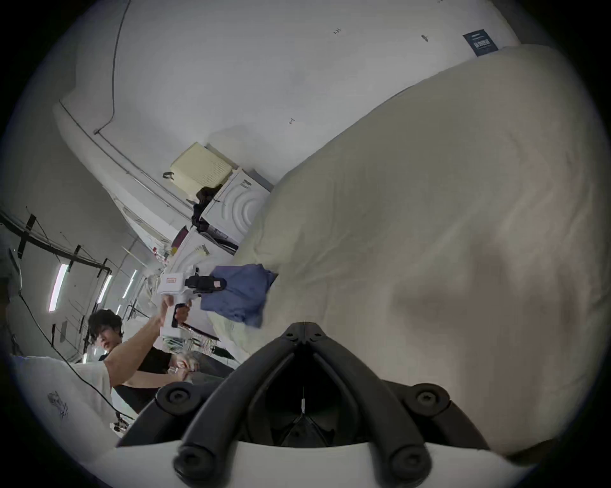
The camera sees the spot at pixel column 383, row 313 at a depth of 0.187 m.
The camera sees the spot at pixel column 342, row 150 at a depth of 0.665 m.
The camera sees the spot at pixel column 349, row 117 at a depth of 0.900 m.
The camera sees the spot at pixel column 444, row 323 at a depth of 0.130 m.
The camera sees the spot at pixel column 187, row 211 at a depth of 1.812 m.
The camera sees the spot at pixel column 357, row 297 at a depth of 0.229 m.
